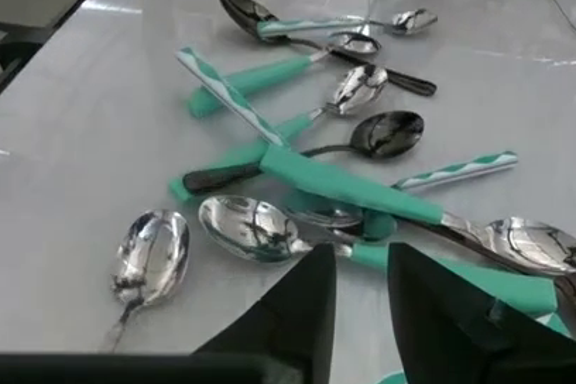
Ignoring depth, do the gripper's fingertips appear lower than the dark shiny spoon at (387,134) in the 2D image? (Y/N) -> Y
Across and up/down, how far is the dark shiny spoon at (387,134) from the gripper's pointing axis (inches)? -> 1.5 in to the right, then 1.0 in down
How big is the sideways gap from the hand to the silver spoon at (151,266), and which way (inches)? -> 3.6 in to the left
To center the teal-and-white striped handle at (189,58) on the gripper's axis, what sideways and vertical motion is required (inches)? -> 3.9 in to the left, then 0.9 in up
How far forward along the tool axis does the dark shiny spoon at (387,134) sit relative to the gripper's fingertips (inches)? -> ~8.2 in
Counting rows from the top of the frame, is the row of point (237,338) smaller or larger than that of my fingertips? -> Larger
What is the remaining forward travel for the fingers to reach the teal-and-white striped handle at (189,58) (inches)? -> ~9.2 in
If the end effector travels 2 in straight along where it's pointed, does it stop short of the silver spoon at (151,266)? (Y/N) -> Y
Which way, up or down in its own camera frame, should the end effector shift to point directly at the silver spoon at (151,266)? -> Down
